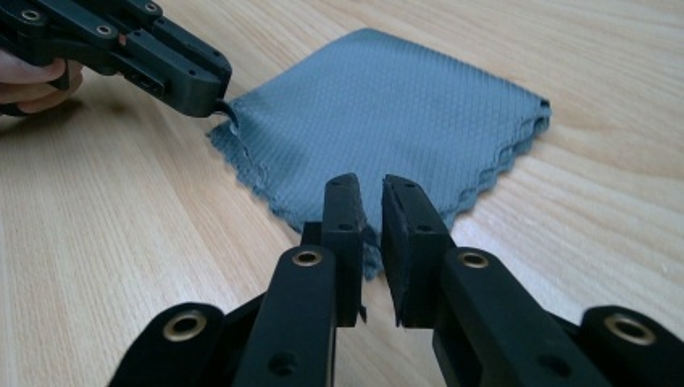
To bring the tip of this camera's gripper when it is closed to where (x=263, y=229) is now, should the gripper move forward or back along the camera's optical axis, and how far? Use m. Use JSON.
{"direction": "forward", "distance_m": 0.041}

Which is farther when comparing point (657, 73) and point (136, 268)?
point (657, 73)

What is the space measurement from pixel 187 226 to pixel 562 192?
162 millimetres

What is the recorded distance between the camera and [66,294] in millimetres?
149

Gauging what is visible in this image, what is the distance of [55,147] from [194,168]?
0.100 meters

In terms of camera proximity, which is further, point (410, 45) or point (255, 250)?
point (410, 45)

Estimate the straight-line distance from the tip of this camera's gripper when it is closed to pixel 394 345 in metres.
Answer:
0.046

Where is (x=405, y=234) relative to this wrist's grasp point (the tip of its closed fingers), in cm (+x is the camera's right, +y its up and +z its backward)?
(0.5, -0.2, 3.7)

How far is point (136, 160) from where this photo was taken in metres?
0.192

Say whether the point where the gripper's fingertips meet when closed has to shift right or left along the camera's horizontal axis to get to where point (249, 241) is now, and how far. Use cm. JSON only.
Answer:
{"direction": "left", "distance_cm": 4.8}

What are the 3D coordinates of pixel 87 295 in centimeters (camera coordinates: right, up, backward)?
(-10.7, -4.3, -14.7)

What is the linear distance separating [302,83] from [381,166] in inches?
2.93

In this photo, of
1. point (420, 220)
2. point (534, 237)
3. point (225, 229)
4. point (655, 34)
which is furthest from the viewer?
point (655, 34)

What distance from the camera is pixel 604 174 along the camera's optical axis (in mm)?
144

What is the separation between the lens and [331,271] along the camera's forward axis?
0.064 meters

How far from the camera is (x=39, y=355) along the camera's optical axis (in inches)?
5.28

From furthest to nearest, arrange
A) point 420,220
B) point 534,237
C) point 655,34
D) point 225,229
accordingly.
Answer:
point 655,34 → point 225,229 → point 534,237 → point 420,220

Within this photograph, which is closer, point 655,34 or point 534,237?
point 534,237

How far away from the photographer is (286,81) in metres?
0.202

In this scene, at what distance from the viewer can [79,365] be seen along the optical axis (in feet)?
0.426

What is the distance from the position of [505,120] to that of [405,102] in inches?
1.90

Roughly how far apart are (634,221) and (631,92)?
76 mm

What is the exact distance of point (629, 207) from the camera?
0.439 ft

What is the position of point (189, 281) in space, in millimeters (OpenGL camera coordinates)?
(-62, -36, -143)

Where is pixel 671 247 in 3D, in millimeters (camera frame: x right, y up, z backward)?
(117, -19, -123)

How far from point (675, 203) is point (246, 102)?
0.198m

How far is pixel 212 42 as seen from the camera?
0.254 meters
